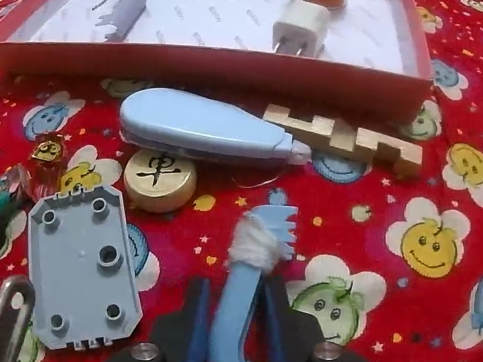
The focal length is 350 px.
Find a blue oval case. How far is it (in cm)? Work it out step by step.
Position in the image: (205, 127)
Edges: (119, 109), (308, 153)
Size in the image = √((308 − 119)² + (153 − 109)²) = 194 px
Real size ≈ 8.4 cm
Distance = focal length × real size ÷ size in the image = 350 × 8.4 ÷ 194 = 15.2 cm
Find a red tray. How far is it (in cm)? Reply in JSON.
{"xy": [205, 57], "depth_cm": 15.5}
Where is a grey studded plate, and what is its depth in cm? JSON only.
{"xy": [84, 270], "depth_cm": 12.6}
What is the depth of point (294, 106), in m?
0.17
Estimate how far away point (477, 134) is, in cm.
15.8
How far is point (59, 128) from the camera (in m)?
0.17
